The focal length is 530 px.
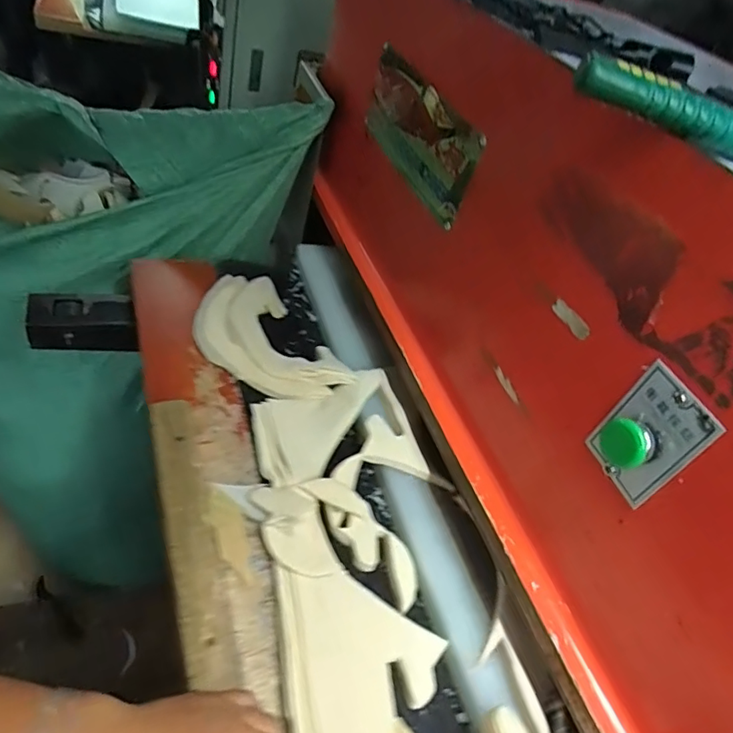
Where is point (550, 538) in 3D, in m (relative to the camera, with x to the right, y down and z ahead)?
(0.213, 0.199, 0.613)

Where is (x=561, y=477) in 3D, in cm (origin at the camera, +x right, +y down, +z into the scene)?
(22.8, 13.0, 61.6)

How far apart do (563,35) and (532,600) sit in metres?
0.521

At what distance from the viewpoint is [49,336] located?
0.685m

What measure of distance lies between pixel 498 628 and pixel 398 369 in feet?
1.029

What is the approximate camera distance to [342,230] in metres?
0.871

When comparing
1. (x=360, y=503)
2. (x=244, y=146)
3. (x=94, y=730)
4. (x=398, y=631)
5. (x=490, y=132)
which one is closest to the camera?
(x=94, y=730)

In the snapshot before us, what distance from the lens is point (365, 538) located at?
0.551 metres

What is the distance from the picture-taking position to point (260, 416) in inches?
24.48

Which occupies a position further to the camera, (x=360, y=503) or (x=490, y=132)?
(x=490, y=132)

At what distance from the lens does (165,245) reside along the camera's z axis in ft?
2.721

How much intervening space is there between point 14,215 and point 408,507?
738 millimetres

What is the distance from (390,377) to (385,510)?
16.4 cm

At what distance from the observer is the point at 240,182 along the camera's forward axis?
81.2 centimetres

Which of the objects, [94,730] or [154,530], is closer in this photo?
[94,730]

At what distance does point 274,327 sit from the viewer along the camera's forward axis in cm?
74.7

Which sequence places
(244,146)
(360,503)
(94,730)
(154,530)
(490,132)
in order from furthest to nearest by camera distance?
(154,530) > (244,146) > (490,132) > (360,503) > (94,730)

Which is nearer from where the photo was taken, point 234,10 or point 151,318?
point 151,318

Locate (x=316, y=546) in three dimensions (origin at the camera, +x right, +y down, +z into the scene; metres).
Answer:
(-0.048, 0.173, 0.507)

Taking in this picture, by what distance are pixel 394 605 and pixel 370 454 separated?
6.18 inches

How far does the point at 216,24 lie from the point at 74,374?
798 millimetres

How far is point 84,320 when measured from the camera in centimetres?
69.8

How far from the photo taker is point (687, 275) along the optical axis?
0.331 meters
